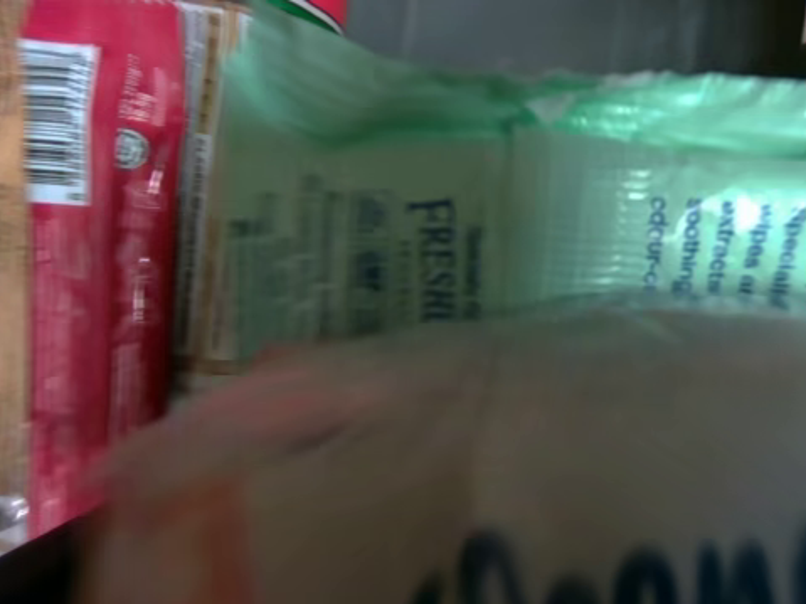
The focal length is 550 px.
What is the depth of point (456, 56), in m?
0.149
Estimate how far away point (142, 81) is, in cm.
11.0
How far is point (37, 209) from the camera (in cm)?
11.2
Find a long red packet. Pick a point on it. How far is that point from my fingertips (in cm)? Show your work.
Where the fingertips would meet: at (477, 498), depth ≈ 9.5 cm
Long red packet: at (101, 44), depth ≈ 10.9 cm
Ahead = object depth − fingertip depth = 10.9 − 9.5 = 1.4 cm
Right of the fingertips ≈ -7.6 cm
Down from the fingertips ≈ -8.6 cm
Straight-line distance = √(ahead² + right² + down²) = √(1.4² + (-7.6)² + (-8.6)²) = 11.6 cm
